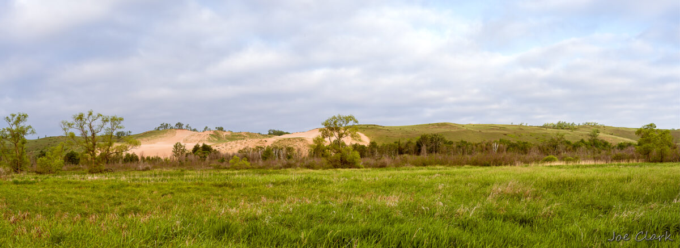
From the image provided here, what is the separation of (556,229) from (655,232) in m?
1.41

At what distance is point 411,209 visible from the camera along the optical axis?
5.57 m

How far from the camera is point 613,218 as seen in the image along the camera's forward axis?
187 inches

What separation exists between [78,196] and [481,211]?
15645 millimetres

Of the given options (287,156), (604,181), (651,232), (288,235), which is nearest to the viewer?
(288,235)

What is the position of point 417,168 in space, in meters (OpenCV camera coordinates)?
(8.91, 5.16, 33.28)

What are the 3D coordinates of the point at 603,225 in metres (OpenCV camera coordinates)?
(3.95, 1.51, 4.33)

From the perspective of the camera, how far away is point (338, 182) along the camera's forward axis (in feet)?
45.6

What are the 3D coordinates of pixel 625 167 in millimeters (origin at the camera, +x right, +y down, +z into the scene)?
(21840, 3297, 22109)

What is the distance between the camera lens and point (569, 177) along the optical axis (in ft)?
37.3

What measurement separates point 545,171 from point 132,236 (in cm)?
1997

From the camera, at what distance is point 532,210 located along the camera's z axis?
5.67 m

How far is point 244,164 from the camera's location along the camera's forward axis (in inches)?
1976

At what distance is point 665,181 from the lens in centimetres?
970

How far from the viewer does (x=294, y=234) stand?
144 inches

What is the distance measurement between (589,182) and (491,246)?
32.4ft

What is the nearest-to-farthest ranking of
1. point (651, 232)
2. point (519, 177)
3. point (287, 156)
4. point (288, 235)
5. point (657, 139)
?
point (288, 235) < point (651, 232) < point (519, 177) < point (657, 139) < point (287, 156)

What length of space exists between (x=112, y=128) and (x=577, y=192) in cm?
4655

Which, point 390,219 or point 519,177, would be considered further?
point 519,177

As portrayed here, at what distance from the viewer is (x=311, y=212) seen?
196 inches

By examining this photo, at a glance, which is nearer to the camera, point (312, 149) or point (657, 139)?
point (657, 139)

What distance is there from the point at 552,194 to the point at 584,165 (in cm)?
2761

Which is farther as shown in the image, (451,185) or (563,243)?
(451,185)
